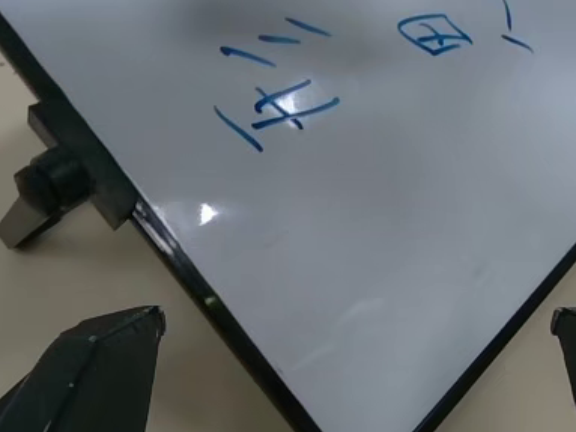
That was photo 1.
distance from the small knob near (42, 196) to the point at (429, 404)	0.11 metres
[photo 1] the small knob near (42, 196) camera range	0.14 metres
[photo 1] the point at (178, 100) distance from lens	0.16 metres
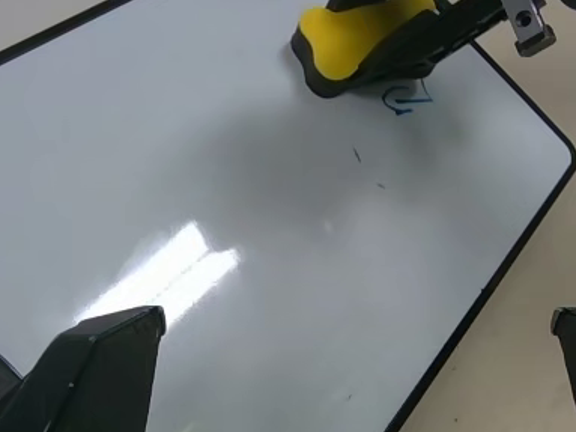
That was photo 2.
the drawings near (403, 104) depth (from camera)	0.28 metres
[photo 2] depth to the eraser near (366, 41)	0.26 metres
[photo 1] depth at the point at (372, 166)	0.18 metres
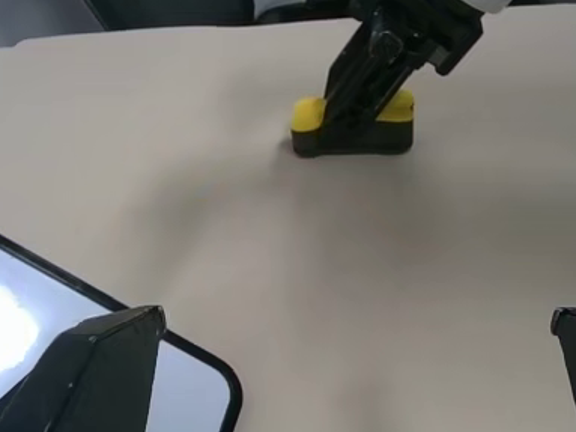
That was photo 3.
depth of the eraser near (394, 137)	0.34 metres
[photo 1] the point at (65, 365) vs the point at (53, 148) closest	the point at (65, 365)
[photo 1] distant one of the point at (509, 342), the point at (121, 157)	the point at (509, 342)
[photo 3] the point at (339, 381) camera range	0.22 metres
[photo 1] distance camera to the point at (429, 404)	0.16 metres
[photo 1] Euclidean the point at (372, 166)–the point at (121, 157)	0.07 metres
